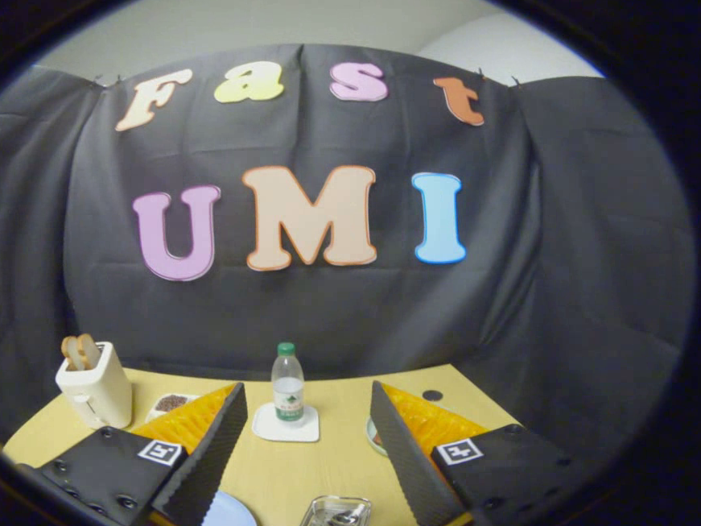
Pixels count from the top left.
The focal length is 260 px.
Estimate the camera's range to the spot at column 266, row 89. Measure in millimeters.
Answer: 608 mm
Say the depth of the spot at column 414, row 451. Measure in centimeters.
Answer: 6.6 cm
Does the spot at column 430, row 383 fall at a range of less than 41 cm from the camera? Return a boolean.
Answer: false
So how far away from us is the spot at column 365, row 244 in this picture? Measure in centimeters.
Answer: 71.5 cm
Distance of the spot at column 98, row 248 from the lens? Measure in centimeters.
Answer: 54.1 cm
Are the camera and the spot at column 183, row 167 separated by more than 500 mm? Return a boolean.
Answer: true
